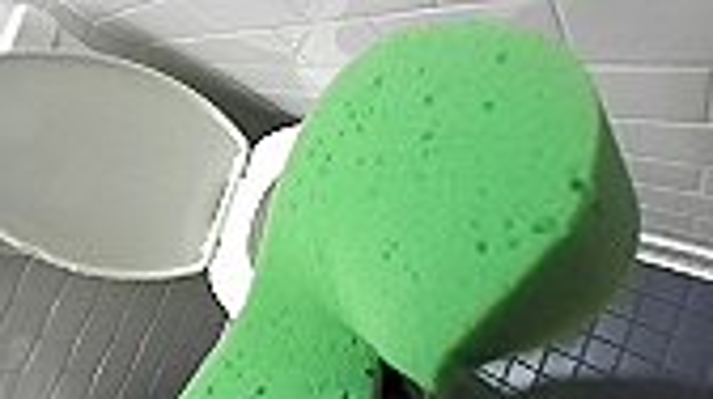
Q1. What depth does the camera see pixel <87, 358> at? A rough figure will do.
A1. Roughly 0.92 meters.

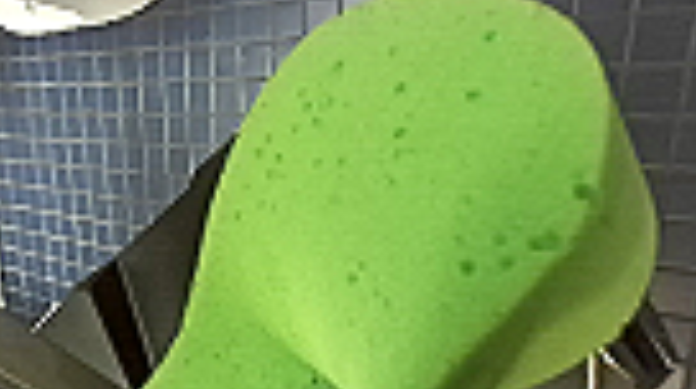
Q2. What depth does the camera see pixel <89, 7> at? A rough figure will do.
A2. Roughly 0.70 meters.

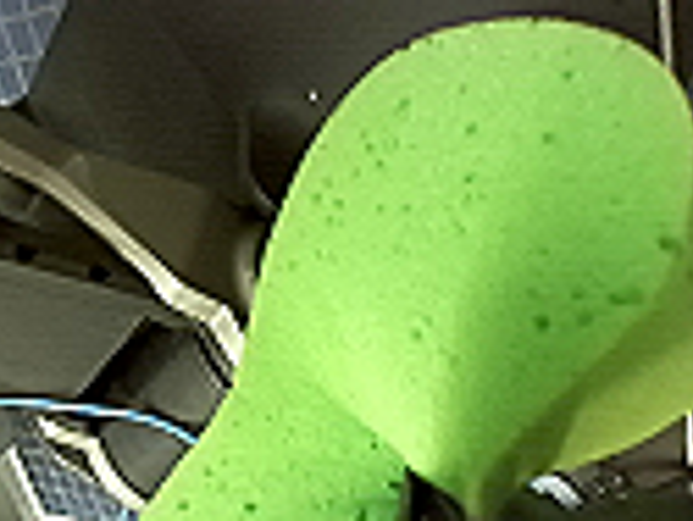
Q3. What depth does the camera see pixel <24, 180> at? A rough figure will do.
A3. Roughly 0.24 meters.

